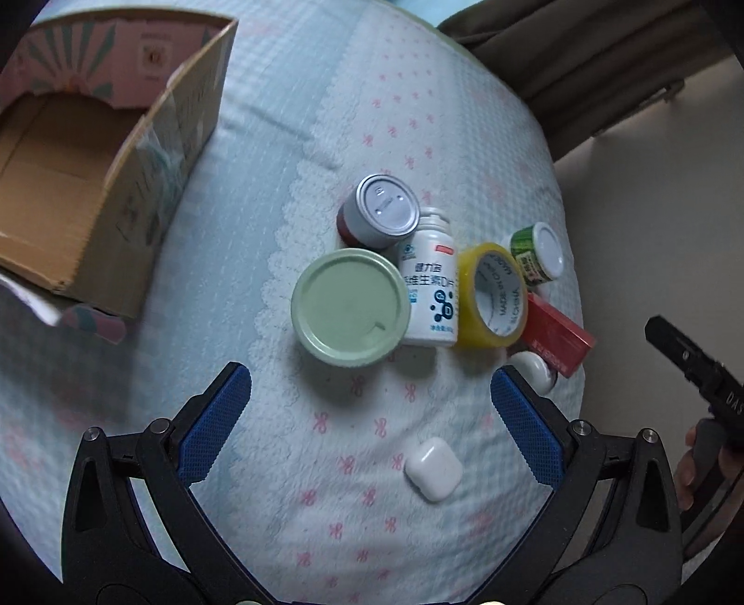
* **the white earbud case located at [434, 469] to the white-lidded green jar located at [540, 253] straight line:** 21.3 cm
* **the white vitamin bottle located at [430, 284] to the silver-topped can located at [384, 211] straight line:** 5.3 cm
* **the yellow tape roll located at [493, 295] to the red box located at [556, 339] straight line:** 7.5 cm
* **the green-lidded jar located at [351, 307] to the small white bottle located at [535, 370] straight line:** 18.5 cm
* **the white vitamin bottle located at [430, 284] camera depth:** 17.3 cm
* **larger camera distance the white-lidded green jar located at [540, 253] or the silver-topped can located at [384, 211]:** the white-lidded green jar
